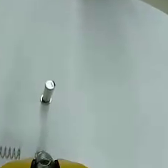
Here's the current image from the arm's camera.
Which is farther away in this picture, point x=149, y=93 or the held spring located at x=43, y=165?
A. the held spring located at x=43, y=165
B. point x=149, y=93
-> B. point x=149, y=93
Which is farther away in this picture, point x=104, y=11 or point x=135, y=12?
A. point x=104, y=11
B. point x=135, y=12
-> B. point x=135, y=12
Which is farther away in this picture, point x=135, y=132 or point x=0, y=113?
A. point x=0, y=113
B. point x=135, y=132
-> B. point x=135, y=132
